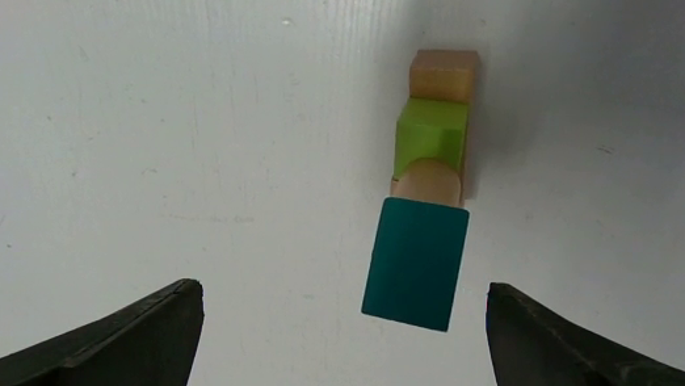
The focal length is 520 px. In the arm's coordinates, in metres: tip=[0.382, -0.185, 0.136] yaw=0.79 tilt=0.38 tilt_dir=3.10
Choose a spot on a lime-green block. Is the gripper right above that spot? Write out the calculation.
Lime-green block: at (429, 126)
Spot straight below the gripper: (394, 179)
Error right in the picture ≈ 0.012 m
Error up in the picture ≈ 0.023 m
Picture right, in the arm's axes = (cos(yaw), sin(yaw)) = (cos(0.79), sin(0.79)) = (0.704, 0.710)
Picture up, in the arm's axes = (-sin(yaw), cos(yaw)) = (-0.710, 0.704)
Move = error right × picture right + error up × picture up = 0.012 × (0.704, 0.710) + 0.023 × (-0.710, 0.704) = (-0.008, 0.025) m
New position = tip + move = (0.382, -0.185) + (-0.008, 0.025) = (0.374, -0.160) m
Length of the move = √((-0.008)² + 0.025²) = 0.026 m
Lined up (within 0.02 m)? 0.026 ≥ 0.02, so no
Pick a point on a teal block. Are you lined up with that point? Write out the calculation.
Teal block: at (420, 236)
Spot straight below the gripper: (394, 179)
Error right in the picture ≈ 0.019 m
Error up in the picture ≈ 0.013 m (measured in the arm's xy plane; from this camera angle, the point appears below the landing spot)
Picture right, in the arm's axes = (cos(yaw), sin(yaw)) = (cos(0.79), sin(0.79)) = (0.704, 0.710)
Picture up, in the arm's axes = (-sin(yaw), cos(yaw)) = (-0.710, 0.704)
Move = error right × picture right + error up × picture up = 0.019 × (0.704, 0.710) + 0.013 × (-0.710, 0.704) = (0.004, 0.023) m
New position = tip + move = (0.382, -0.185) + (0.004, 0.023) = (0.386, -0.162) m
Length of the move = √(0.004² + 0.023²) = 0.023 m
Lined up (within 0.02 m)? 0.023 ≥ 0.02, so no
